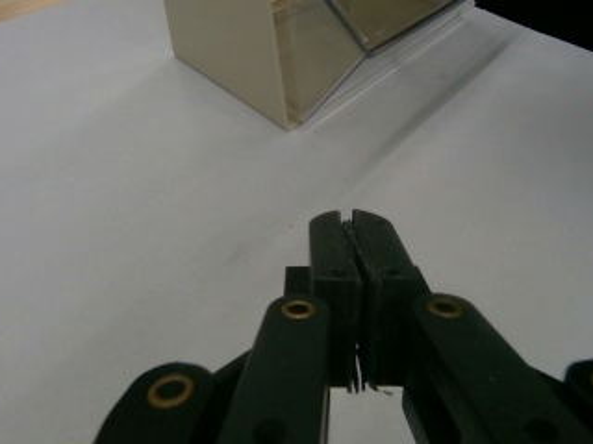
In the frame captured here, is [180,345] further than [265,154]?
No

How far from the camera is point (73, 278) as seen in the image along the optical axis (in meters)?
0.205

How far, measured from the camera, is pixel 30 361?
0.590ft

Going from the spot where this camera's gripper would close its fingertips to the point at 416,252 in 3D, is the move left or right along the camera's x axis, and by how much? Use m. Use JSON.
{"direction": "right", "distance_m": 0.057}

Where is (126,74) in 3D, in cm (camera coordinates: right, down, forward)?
(-13.0, -11.3, 30.9)

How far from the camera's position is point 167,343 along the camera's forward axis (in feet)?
0.619

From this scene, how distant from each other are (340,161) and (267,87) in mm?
69

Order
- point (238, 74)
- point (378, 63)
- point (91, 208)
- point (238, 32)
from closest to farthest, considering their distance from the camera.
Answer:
1. point (91, 208)
2. point (238, 32)
3. point (238, 74)
4. point (378, 63)

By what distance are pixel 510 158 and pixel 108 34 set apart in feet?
1.102

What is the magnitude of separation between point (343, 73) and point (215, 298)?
0.583 ft

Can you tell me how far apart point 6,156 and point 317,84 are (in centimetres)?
20.3

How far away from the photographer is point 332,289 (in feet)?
0.257

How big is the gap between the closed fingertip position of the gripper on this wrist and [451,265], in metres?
0.138

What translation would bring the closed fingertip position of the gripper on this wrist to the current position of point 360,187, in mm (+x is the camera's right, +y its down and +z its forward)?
(29, -29, 144)

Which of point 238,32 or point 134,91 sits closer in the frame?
point 238,32

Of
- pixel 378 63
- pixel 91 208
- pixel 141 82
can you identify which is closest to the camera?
pixel 91 208

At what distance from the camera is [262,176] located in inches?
10.09

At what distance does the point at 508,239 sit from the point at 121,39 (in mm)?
333

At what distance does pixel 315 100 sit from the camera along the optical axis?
0.917ft

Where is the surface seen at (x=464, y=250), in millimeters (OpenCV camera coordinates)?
(98, 17, 233)

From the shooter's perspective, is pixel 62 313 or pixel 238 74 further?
pixel 238 74

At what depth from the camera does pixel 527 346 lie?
0.201 metres

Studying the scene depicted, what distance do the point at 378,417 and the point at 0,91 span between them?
32.3 cm

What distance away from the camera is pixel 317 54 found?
0.259m

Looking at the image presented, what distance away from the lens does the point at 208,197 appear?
24.4 cm

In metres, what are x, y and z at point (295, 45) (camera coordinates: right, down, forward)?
(0.000, -0.108, 0.246)

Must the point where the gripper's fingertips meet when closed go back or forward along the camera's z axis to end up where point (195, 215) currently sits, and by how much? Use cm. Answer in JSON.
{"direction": "forward", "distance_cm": 12.1}
